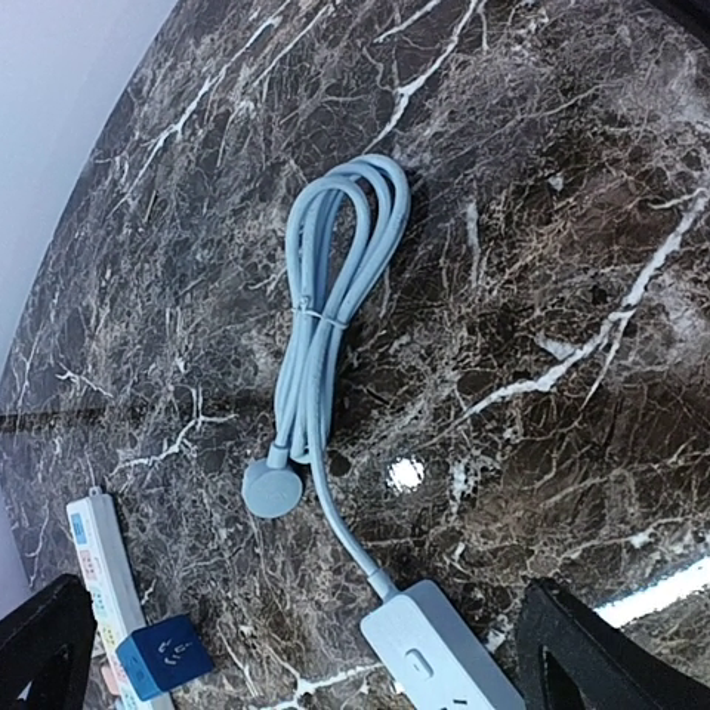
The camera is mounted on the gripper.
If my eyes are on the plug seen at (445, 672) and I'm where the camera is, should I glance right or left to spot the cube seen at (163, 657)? left
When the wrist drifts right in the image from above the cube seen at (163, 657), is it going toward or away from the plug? toward
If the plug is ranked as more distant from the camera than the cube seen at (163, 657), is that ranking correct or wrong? wrong
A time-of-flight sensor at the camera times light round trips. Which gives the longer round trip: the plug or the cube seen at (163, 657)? the cube
